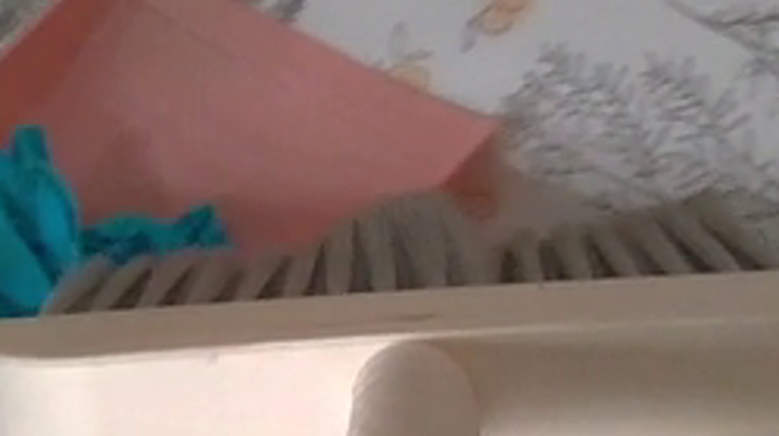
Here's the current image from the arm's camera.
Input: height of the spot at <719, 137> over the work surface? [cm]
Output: 0.0 centimeters
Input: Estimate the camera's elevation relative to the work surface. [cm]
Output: 27.3 centimeters
